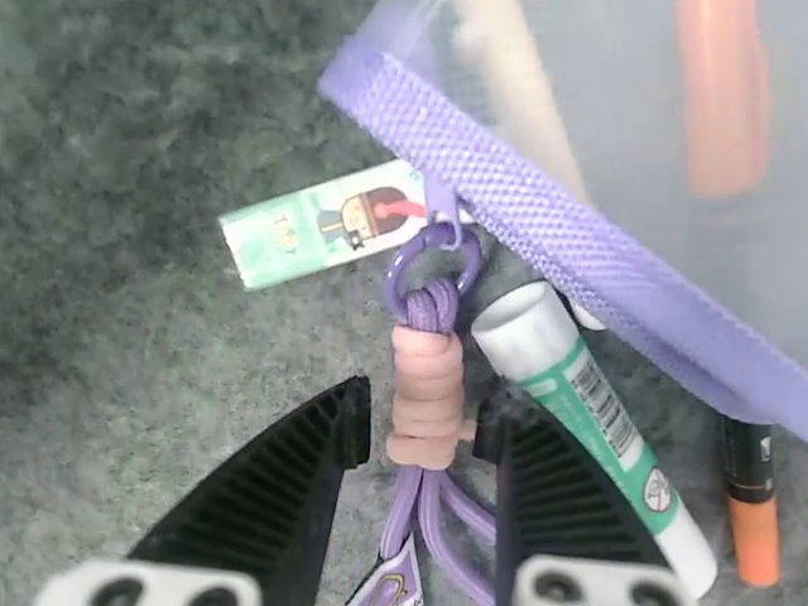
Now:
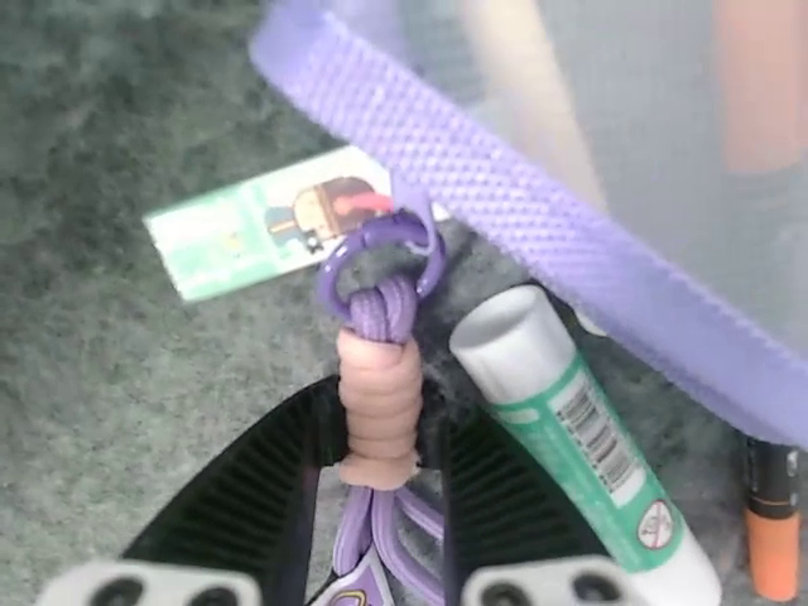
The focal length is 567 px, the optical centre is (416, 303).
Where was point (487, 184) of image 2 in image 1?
[502, 182]
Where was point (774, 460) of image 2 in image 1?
[752, 444]
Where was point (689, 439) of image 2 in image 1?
[675, 432]
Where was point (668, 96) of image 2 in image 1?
[645, 132]
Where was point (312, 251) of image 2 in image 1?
[354, 248]
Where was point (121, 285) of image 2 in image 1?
[187, 280]
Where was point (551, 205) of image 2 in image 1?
[550, 199]
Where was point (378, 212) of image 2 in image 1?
[411, 217]
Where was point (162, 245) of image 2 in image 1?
[230, 241]
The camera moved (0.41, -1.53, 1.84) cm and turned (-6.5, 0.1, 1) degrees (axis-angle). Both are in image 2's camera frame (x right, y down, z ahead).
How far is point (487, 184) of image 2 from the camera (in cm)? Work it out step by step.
Match in image 1: (502, 182)
Lens distortion: small
Without the rotation = (502, 182) rotated by (6.5, -0.1, -1) degrees = (501, 111)
Parallax in y = 111 - 184 = -73 px
Pixels from centre = 111 - 303 = -192 px
Depth = (focal length · move down - pixels from centre · move ahead) / parallax = (567 · (-1.53) - (-192) · 1.84) / (-73) = (-867.51 - (-353.28)) / (-73) = -514.23 / (-73) = 7.0 cm
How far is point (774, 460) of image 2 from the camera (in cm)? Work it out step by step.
Match in image 1: (752, 444)
Lens distortion: small
Without the rotation = (752, 444) rotated by (6.5, -0.1, -1) degrees = (746, 371)
Parallax in y = 371 - 460 = -89 px
Pixels from centre = 371 - 303 = 68 px
Depth = (focal length · move down - pixels from centre · move ahead) / parallax = (567 · (-1.53) - 68 · 1.84) / (-89) = (-867.51 - 125.12) / (-89) = -992.63 / (-89) = 11.2 cm
